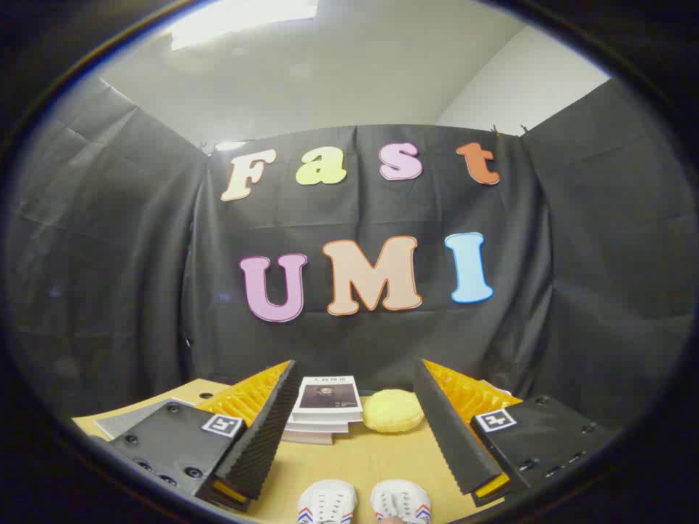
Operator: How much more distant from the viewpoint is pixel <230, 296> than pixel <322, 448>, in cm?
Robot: Around 61.2 centimetres.
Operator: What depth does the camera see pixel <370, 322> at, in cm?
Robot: Around 90.7 centimetres.
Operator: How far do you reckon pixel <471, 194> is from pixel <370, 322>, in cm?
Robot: Around 80.2 centimetres.
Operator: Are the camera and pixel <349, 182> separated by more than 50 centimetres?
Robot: Yes.
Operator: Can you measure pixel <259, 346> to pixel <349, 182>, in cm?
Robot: Around 93.6 centimetres.
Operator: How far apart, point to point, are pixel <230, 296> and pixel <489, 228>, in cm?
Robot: Around 123.0 centimetres.
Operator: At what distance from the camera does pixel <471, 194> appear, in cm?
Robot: Around 97.2 centimetres.
